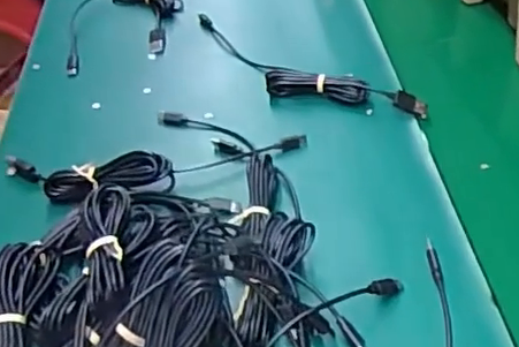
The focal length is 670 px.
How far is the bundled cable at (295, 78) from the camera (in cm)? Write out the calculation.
Opposite edges: (202, 28), (427, 115)
Real size ≈ 21.9 cm
Size in the image = √((427 - 202)² + (115 - 28)²) = 241 px
Distance = focal length × real size / size in the image = 670 × 21.9 / 241 = 60.9 cm
